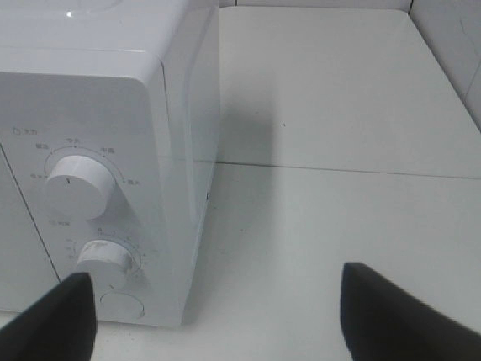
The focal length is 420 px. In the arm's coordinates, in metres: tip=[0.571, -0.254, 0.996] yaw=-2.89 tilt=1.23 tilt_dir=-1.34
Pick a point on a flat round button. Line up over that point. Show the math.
Flat round button: at (123, 305)
Spot straight below the gripper: below the picture
Gap right in the picture: about -0.054 m
Gap up in the picture: about 0.126 m
Picture right, in the arm's axes = (cos(yaw), sin(yaw)) = (cos(-2.89), sin(-2.89)) = (-0.969, -0.249)
Picture up, in the arm's axes = (-sin(yaw), cos(yaw)) = (0.249, -0.969)
Move = gap right * picture right + gap up * picture up = -0.054 * (-0.969, -0.249) + 0.126 * (0.249, -0.969) = (0.084, -0.109) m
Target = tip + move = (0.571, -0.254) + (0.084, -0.109) = (0.655, -0.363) m
Length of the move = sqrt(0.084^2 + (-0.109)^2) = 0.138 m
Already lined up (within 0.02 m)? 0.138 >= 0.02, so no
